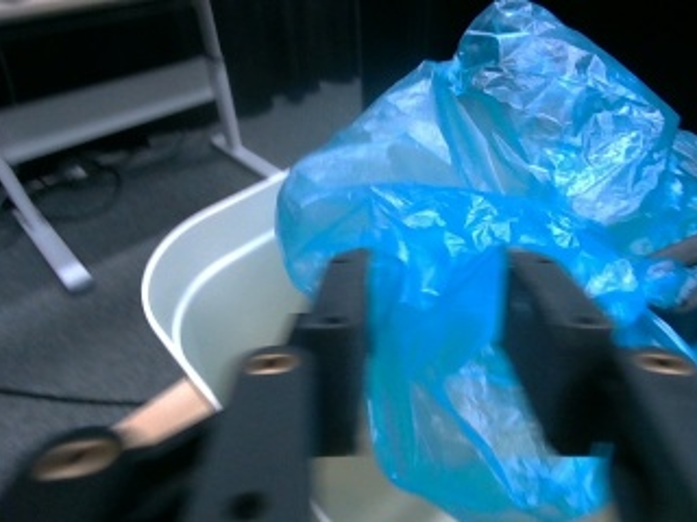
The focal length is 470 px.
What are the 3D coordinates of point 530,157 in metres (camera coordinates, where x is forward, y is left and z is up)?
(0.156, -0.062, 0.035)

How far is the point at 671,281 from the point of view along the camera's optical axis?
12.6 centimetres

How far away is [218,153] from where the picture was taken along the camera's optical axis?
6.478 feet

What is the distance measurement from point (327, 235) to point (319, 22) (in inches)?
93.22

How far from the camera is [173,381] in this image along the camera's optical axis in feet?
3.901

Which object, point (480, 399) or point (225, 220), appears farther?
point (225, 220)

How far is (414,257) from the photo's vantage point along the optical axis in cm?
12.2

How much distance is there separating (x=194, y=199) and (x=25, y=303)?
0.601 m

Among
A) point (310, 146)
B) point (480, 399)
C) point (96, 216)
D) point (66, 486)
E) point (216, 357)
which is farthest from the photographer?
point (310, 146)

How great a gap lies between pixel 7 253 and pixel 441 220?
178.6 cm

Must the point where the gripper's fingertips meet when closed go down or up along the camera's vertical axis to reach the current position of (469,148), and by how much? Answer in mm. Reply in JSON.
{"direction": "up", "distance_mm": 46}

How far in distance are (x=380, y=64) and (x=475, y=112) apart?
1312 millimetres

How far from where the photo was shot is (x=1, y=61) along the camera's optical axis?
5.002ft

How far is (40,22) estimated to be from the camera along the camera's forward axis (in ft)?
4.991

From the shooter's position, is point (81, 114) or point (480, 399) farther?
point (81, 114)

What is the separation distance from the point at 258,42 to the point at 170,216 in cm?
90.1

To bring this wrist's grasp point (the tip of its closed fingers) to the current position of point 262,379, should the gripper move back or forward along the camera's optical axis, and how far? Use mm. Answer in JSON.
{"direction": "back", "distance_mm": 45}

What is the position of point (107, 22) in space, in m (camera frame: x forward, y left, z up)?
(1.617, 0.783, 0.781)

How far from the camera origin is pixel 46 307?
1.381 meters

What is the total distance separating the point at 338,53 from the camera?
2396 millimetres

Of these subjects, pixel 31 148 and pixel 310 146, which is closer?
pixel 31 148

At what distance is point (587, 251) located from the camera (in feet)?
0.399

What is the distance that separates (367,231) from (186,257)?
0.233ft

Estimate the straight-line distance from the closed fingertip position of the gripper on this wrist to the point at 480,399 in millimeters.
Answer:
31

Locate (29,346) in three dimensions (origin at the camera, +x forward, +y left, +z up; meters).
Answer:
(1.283, 0.814, -0.221)

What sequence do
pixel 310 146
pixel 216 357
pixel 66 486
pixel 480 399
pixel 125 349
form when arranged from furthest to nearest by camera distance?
pixel 310 146 > pixel 125 349 > pixel 216 357 > pixel 480 399 > pixel 66 486

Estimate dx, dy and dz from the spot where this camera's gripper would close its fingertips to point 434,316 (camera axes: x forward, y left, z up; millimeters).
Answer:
(7, -2, -6)
